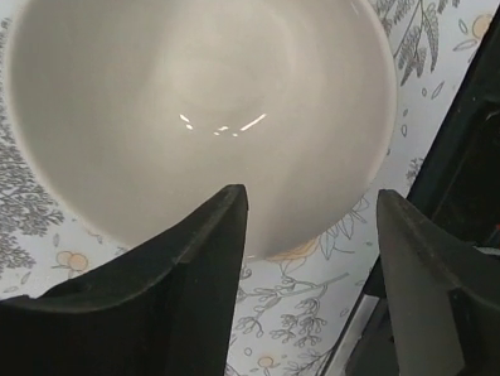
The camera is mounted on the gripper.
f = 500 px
Euclidean distance to the white bowl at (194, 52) from fingertips: 0.09 metres
